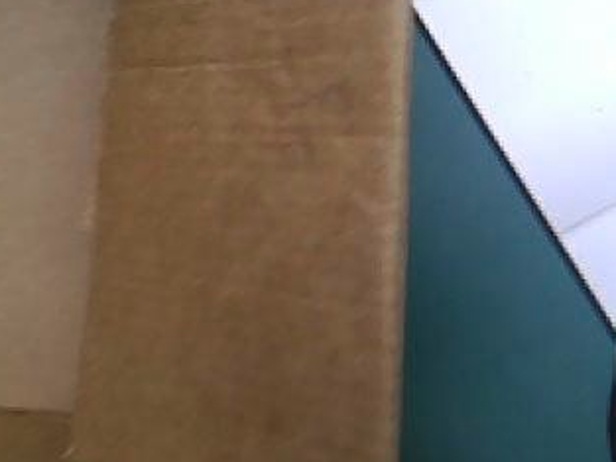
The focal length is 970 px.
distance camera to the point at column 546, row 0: 12 inches
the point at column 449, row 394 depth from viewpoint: 12 inches
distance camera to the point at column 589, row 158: 12 inches
